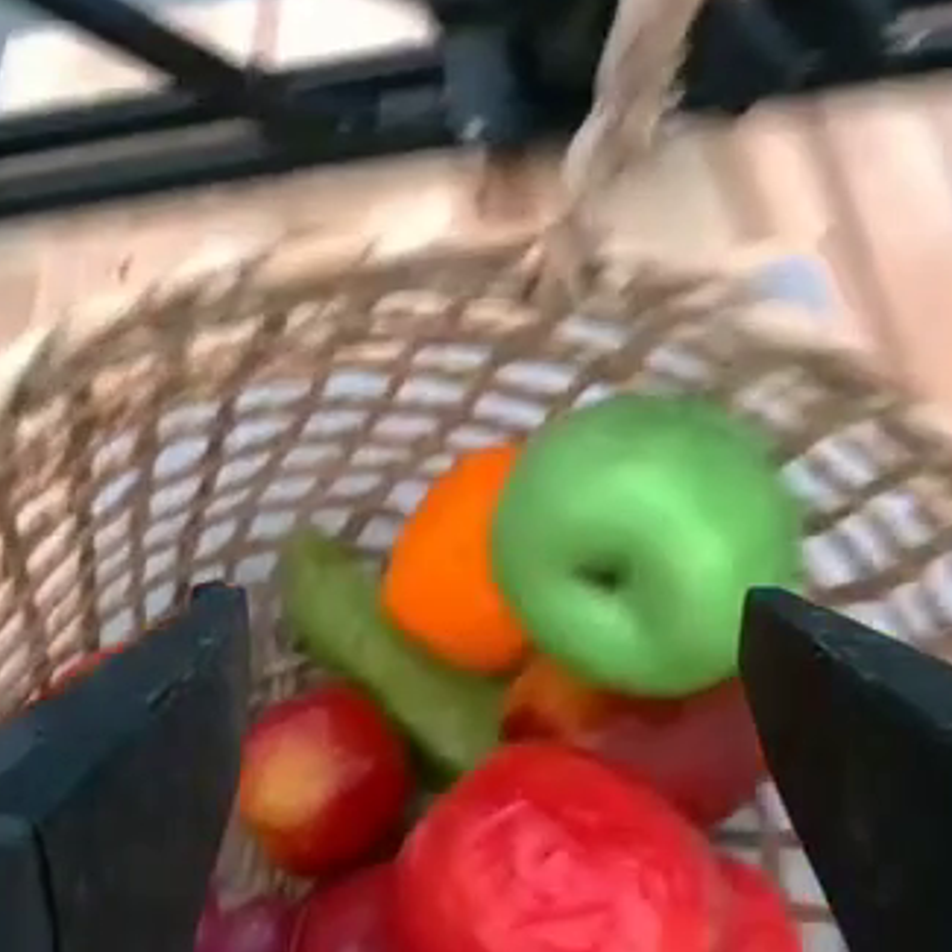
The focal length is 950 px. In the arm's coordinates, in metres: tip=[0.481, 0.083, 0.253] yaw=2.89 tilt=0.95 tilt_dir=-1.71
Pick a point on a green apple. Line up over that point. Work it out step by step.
Green apple: at (640, 546)
Where the gripper would land: (560, 848)
Gap right in the picture ≈ 0.025 m
Gap up in the picture ≈ 0.063 m
Picture right, in the arm's axes = (cos(yaw), sin(yaw)) = (cos(2.89), sin(2.89)) = (-0.969, 0.249)
Picture up, in the arm's axes = (-sin(yaw), cos(yaw)) = (-0.249, -0.969)
Move = gap right · picture right + gap up · picture up = 0.025 · (-0.969, 0.249) + 0.063 · (-0.249, -0.969) = (-0.040, -0.055) m
Goal = tip + move = (0.481, 0.083) + (-0.040, -0.055) = (0.441, 0.028) m
Length of the move = √((-0.040)² + (-0.055)²) = 0.068 m
Lined up before the move (within 0.02 m)? 0.068 ≥ 0.02, so no
